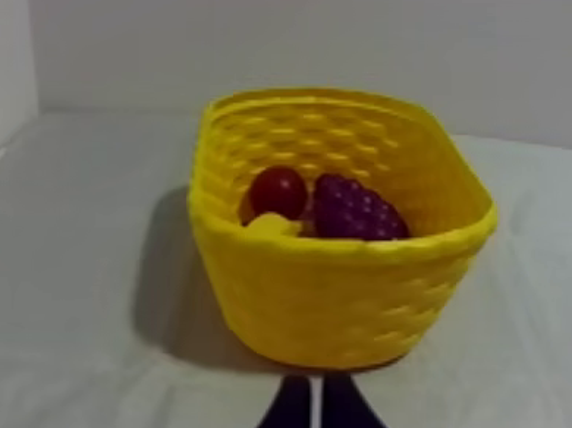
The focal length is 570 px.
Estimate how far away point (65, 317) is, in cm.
39.3
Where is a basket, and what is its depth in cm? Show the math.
Position in the image: (324, 279)
Endpoints: (192, 229), (495, 229)
Size in the image = 495 − 192 = 303 px
Real size ≈ 17.6 cm
Distance from the camera = focal length × real size / size in the image = 570 × 17.6 / 303 = 33.1 cm
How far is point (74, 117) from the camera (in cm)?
68.5
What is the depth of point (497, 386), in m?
0.373
